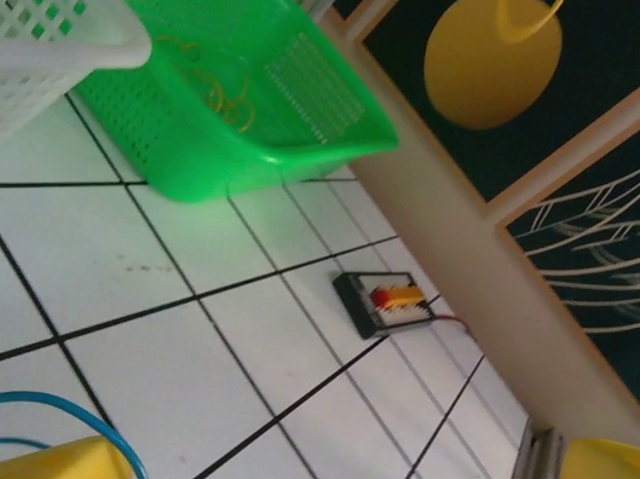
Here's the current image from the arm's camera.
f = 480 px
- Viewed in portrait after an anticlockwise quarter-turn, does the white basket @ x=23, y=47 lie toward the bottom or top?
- bottom
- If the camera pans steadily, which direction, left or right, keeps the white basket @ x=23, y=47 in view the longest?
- left
